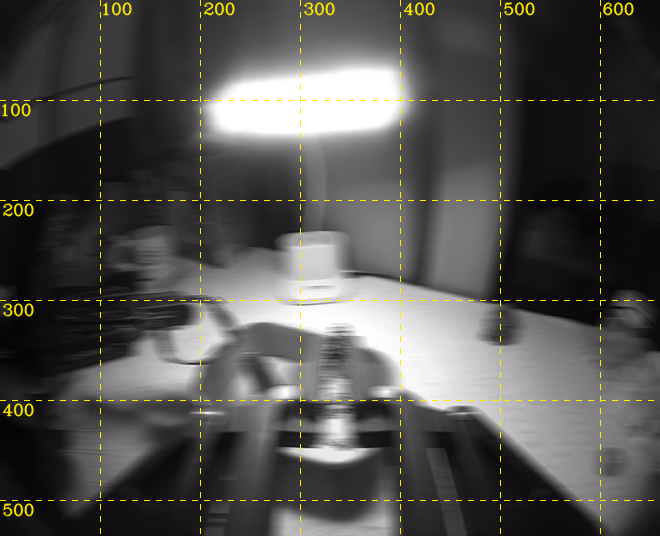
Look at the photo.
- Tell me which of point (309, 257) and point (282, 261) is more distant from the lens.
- Point (282, 261).
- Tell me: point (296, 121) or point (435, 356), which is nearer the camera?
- Point (296, 121).
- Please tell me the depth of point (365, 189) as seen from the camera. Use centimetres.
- 35.7 cm.
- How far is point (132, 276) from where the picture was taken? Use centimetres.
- 36.2 cm.
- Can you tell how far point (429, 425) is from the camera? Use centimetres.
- 6.6 cm.
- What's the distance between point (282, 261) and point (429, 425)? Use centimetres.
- 43.2 cm.
